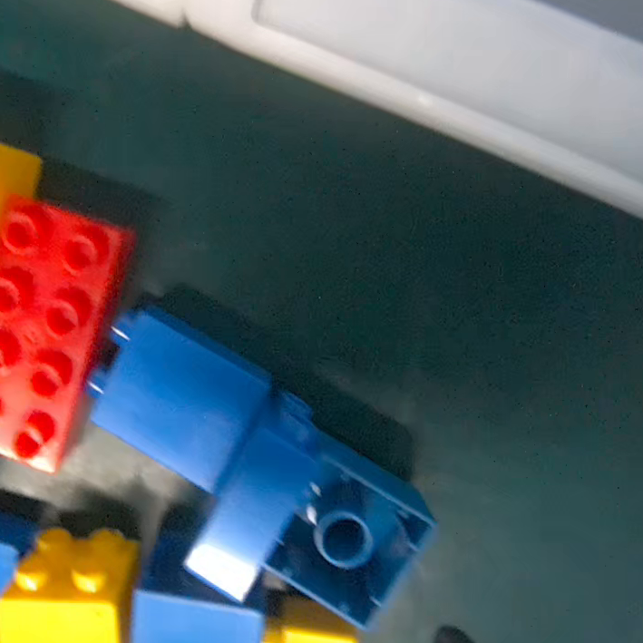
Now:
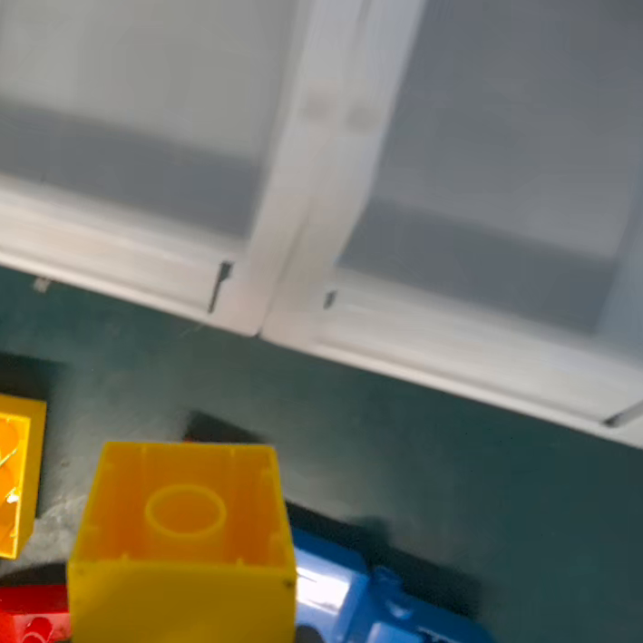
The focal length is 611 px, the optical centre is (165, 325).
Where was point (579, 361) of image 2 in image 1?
[637, 60]
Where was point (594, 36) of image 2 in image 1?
out of view
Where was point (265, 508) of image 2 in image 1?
moved
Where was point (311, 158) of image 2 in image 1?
out of view
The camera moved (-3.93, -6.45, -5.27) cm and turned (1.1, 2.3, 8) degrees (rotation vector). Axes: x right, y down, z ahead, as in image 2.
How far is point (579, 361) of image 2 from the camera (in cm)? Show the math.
In image 1: (637, 60)
Lens distortion: small, but non-square pixels can throw off triangulation
Depth ~ 16.9 cm
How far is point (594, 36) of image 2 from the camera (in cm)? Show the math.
In image 1: out of view, so can't triangulate
Depth ~ 19.4 cm
